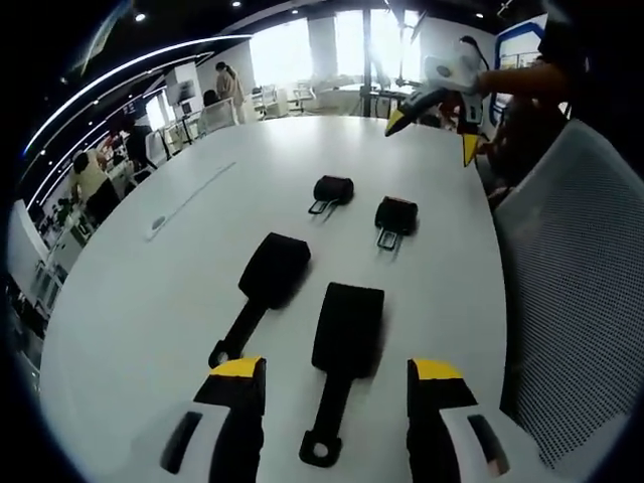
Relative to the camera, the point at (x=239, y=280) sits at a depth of twenty centimetres.
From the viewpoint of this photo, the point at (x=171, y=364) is fifteen centimetres away.
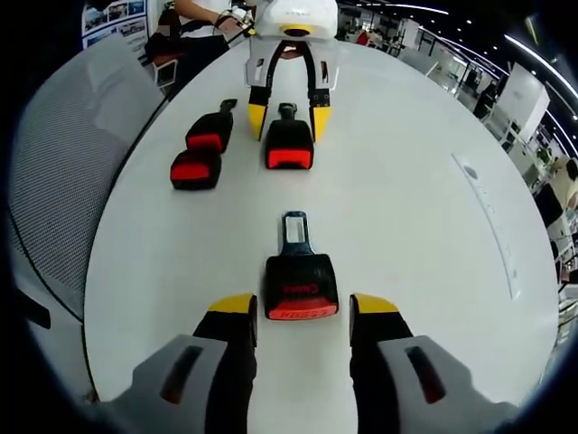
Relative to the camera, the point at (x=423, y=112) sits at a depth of thirty-six centimetres.
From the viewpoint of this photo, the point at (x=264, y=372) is ten centimetres away.
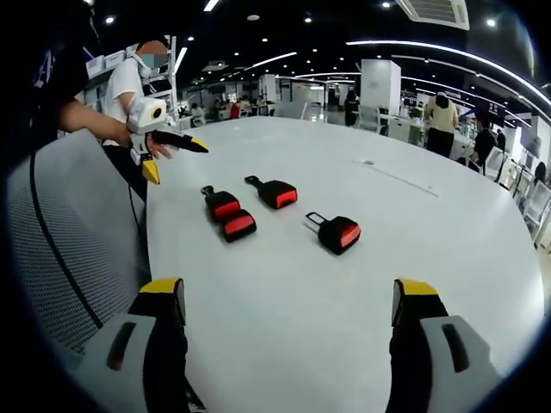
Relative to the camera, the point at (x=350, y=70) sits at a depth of four hundred forty-eight centimetres.
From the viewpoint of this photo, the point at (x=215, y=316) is sixteen centimetres away.
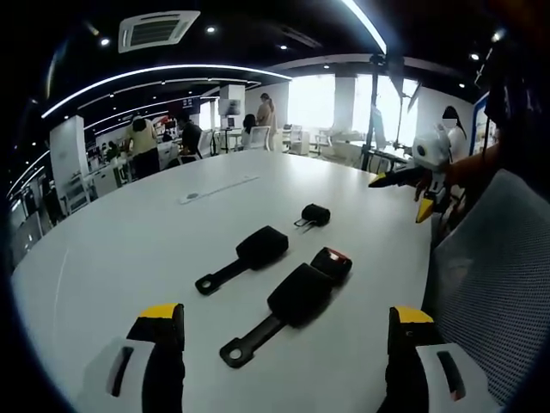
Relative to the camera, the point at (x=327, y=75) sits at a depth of three hundred thirty-three centimetres.
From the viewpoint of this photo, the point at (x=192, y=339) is fifteen centimetres away.
